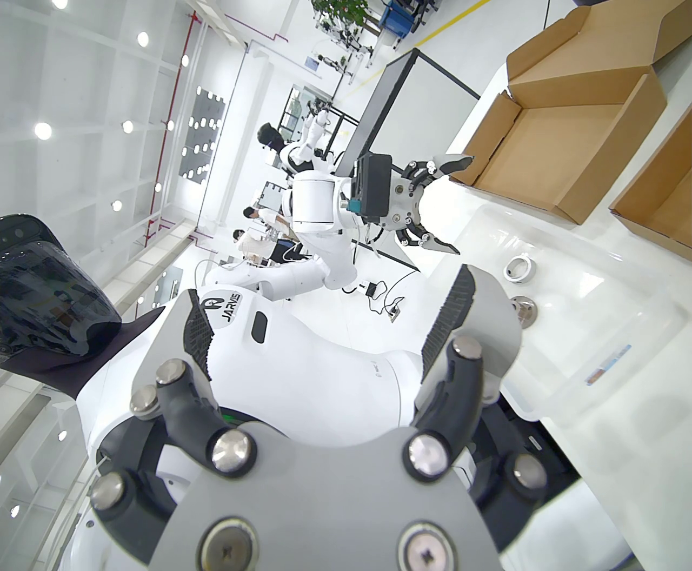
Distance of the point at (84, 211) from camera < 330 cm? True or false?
False.
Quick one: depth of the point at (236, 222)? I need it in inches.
243.3 in.
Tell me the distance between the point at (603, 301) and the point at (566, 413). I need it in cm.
15.5 cm.
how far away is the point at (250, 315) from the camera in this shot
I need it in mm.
393 mm.
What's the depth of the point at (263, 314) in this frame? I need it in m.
0.419 m.
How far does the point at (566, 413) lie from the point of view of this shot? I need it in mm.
310 mm.
